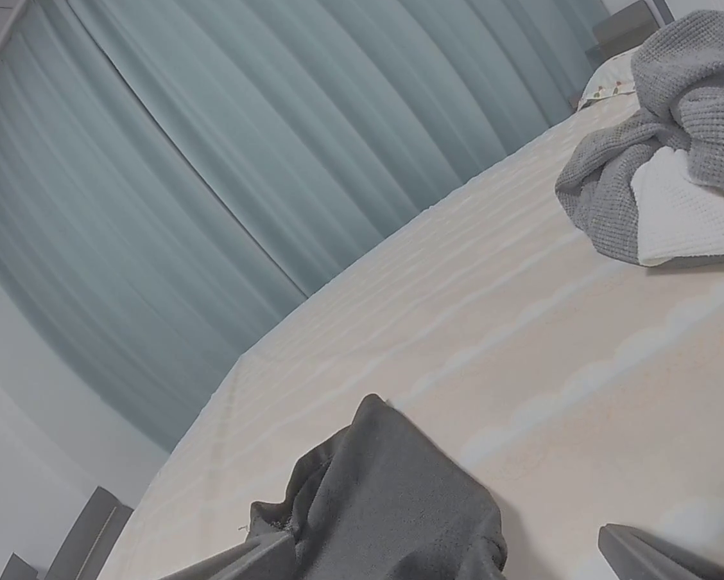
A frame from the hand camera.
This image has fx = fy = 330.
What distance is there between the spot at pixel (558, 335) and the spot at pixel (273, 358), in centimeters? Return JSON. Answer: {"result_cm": 65.0}
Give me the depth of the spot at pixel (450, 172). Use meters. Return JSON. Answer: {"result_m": 1.254}
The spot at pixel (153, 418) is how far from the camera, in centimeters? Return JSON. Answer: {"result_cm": 197.3}
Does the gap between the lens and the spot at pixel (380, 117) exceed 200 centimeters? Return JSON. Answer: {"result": false}
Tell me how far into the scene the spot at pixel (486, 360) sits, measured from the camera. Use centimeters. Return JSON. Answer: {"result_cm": 18.7}
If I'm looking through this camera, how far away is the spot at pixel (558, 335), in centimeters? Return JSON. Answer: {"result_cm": 15.9}
